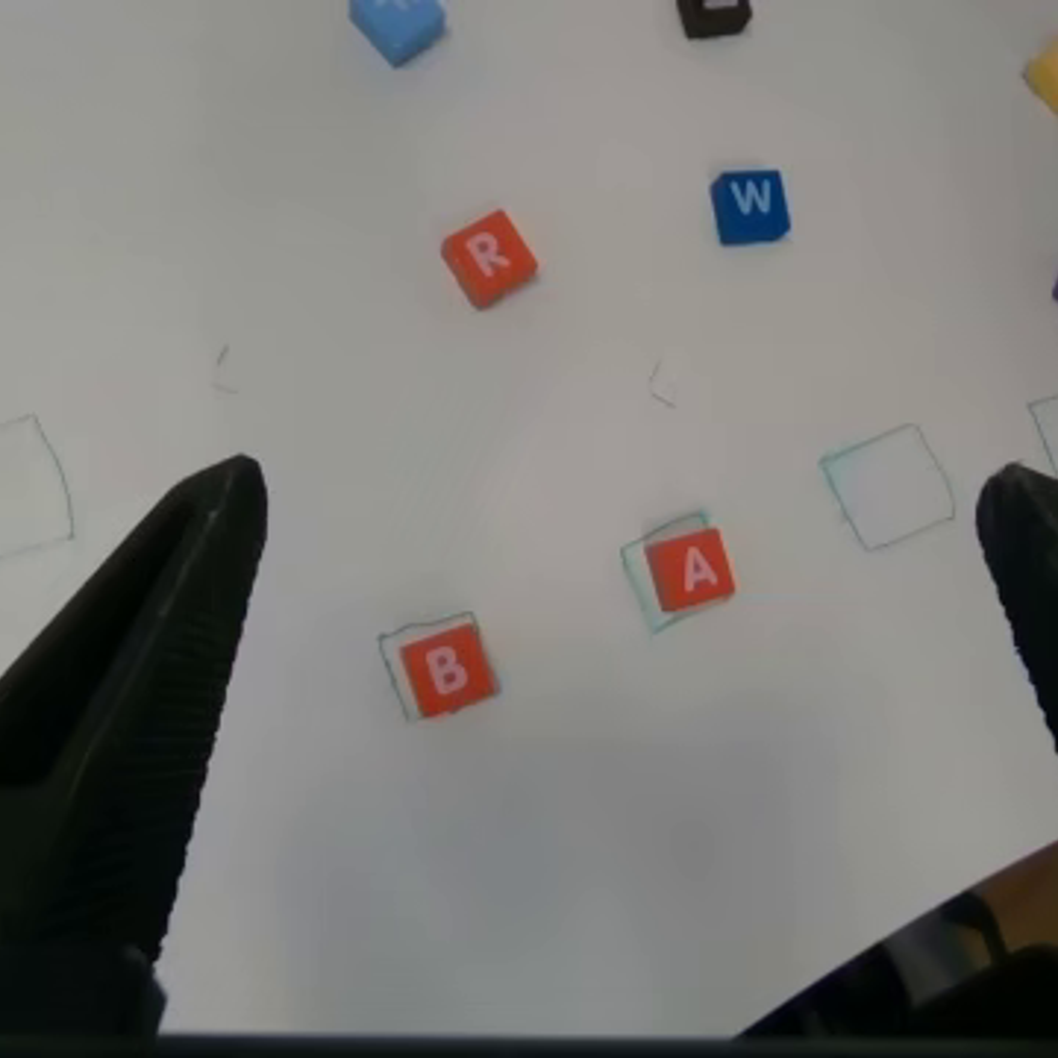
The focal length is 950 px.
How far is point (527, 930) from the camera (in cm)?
38.3
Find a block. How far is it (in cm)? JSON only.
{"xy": [489, 260], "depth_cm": 39.9}
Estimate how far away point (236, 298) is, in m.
0.388
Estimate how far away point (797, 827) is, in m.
0.417
